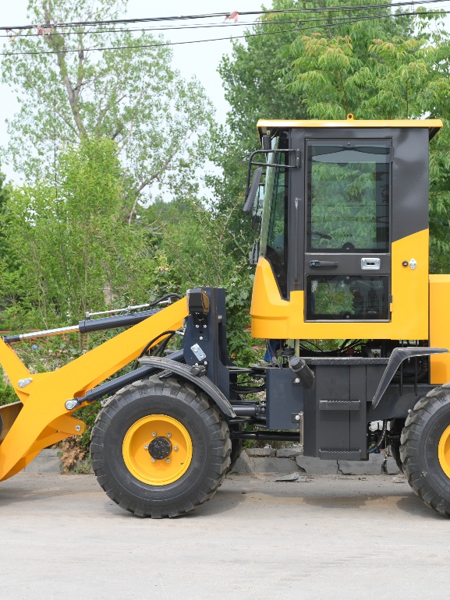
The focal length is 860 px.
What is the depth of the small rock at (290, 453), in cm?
902.3
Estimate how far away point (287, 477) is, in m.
8.516
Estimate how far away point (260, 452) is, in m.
9.062
